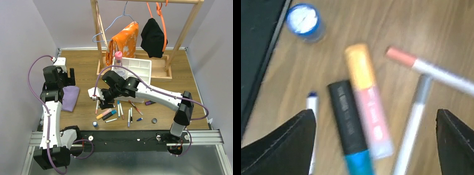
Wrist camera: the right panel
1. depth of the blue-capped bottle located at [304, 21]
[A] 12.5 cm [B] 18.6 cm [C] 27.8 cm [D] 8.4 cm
[C] 27.8 cm
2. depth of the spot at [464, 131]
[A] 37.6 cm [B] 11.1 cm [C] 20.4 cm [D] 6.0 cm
[B] 11.1 cm
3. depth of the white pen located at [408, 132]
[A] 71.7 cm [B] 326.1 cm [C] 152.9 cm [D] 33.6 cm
[D] 33.6 cm
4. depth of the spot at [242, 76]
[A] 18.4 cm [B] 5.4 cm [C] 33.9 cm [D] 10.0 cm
[C] 33.9 cm
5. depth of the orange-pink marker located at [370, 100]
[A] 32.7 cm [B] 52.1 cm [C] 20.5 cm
[A] 32.7 cm
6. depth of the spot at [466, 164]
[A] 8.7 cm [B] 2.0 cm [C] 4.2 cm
[A] 8.7 cm
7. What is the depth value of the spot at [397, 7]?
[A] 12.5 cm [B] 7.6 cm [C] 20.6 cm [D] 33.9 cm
[D] 33.9 cm
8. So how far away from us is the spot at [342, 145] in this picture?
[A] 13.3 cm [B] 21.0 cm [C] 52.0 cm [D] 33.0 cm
[D] 33.0 cm
